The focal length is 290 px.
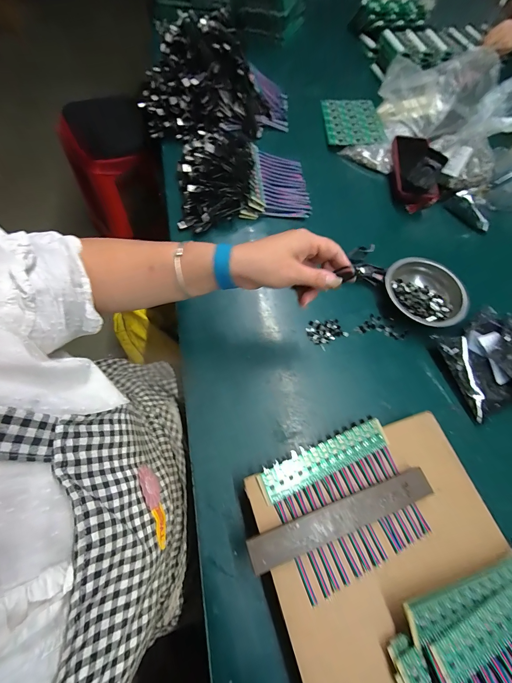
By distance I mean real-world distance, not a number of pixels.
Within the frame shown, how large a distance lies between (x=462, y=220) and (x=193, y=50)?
2.086 ft

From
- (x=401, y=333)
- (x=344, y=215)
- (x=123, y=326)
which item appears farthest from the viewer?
(x=123, y=326)

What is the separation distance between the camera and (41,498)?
0.624ft

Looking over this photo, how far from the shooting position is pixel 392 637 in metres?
0.276

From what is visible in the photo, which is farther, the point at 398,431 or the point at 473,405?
the point at 473,405

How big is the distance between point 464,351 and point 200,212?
47.5 centimetres

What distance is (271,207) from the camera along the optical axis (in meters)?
0.566

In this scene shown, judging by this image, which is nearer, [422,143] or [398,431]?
[398,431]

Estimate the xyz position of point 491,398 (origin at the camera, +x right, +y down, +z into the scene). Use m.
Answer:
(0.344, 0.083, 0.429)

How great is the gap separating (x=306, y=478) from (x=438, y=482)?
15.9 centimetres

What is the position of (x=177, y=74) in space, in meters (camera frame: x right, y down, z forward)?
(-0.158, -0.538, 0.593)

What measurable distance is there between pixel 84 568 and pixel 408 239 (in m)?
0.750

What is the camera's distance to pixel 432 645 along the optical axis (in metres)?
0.262

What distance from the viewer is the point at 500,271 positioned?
56.5 centimetres

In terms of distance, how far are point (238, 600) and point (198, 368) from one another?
27.2cm

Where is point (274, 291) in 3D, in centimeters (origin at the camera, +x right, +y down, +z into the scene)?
(3.1, -8.4, 49.2)

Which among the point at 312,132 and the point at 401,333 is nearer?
the point at 401,333

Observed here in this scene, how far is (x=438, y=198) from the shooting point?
611 millimetres

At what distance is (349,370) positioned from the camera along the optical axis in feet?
1.447

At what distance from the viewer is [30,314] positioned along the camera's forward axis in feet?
0.713

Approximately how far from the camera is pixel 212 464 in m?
0.373

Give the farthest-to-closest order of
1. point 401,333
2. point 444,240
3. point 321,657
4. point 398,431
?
point 444,240, point 401,333, point 398,431, point 321,657

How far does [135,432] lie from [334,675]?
28.8 cm
